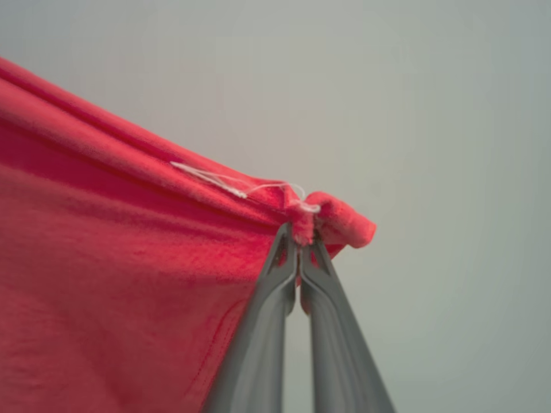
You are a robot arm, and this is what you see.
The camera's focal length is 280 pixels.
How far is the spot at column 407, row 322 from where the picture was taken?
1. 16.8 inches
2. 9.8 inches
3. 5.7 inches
1
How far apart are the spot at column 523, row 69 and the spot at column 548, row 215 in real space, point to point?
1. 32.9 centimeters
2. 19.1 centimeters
2
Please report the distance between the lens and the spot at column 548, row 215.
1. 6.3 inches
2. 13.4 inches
2
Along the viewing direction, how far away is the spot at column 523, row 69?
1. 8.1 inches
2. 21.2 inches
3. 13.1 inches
3
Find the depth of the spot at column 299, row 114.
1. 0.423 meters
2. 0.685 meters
1
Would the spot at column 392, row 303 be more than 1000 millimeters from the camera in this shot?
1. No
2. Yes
1
